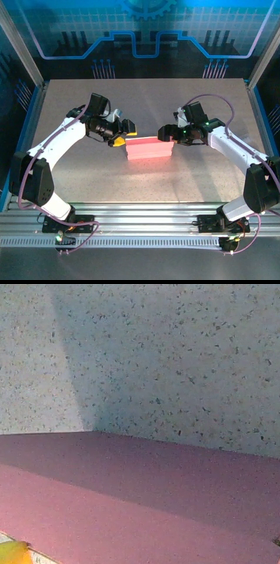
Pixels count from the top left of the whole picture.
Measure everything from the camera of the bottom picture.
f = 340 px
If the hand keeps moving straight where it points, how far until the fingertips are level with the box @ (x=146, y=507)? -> ~0.020 metres.
